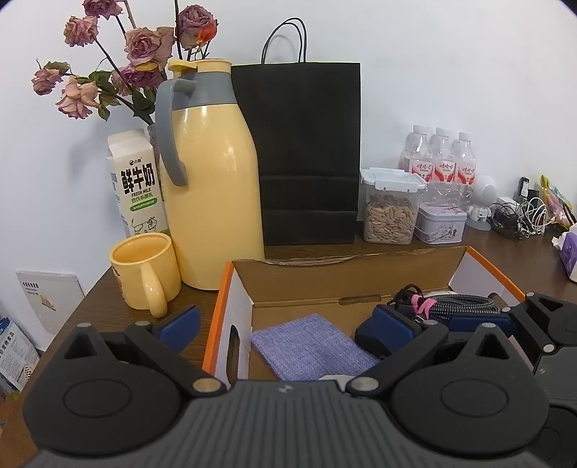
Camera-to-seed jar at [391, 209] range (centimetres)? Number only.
45.8
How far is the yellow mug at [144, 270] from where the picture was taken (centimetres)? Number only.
29.3
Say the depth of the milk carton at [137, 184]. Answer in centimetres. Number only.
39.0
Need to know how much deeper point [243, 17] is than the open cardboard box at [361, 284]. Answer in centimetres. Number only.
7.2
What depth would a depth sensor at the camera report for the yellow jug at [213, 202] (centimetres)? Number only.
32.3
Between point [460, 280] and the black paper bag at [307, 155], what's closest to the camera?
point [460, 280]
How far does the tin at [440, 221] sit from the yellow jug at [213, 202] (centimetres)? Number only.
42.0
